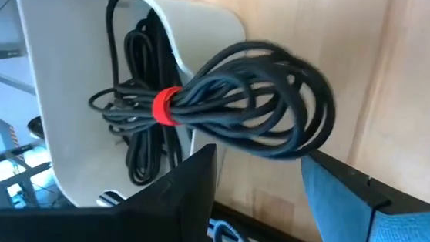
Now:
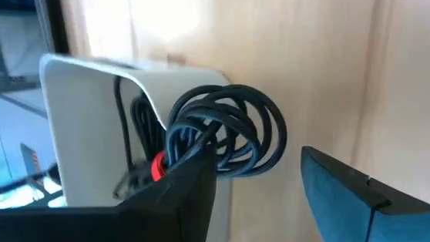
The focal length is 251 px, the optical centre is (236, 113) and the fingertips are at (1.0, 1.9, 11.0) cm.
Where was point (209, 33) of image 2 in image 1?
out of view
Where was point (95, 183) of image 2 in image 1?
[82, 124]
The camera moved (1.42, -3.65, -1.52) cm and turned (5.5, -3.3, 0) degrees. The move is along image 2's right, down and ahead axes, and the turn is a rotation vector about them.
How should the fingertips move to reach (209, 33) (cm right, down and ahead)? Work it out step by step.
Same point in image 1: out of view, so can't triangulate
Estimated depth ≈ 19.7 cm
Right of the camera = (x − centre x) × depth ÷ focal length = (209 − 236) × 19.7 ÷ 251 = -2.1 cm
Down from the camera = (y − centre y) × depth ÷ focal length = (33 − 113) × 19.7 ÷ 251 = -6.3 cm
Offset = (right, down, depth) − fingertips = (-2.1, -6.3, 19.7) − (1.0, 1.9, 11.0) = (-3.1, -8.2, 8.7) cm
Between the fingers? no
